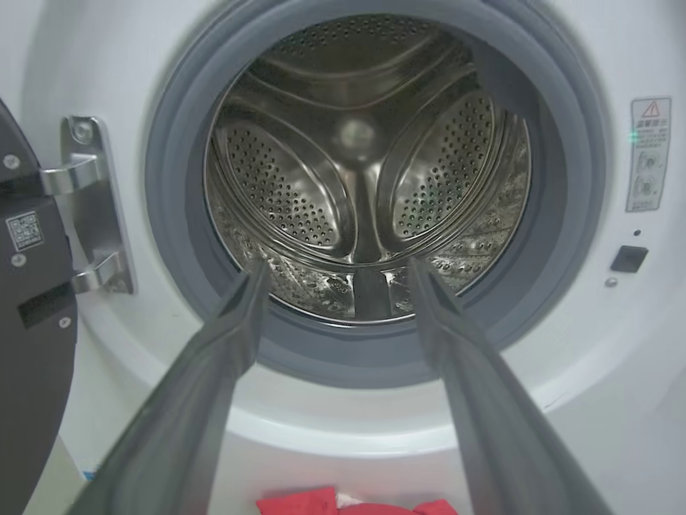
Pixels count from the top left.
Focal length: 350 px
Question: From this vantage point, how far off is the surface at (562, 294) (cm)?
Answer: 29.8 cm

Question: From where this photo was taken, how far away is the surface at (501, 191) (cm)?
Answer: 61.6 cm

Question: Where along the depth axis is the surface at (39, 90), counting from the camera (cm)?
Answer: 21.6 cm

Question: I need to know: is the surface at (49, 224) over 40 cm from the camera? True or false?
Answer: false

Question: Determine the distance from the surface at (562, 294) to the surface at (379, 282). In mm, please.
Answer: 398 mm

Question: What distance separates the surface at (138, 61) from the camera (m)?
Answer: 0.218 m

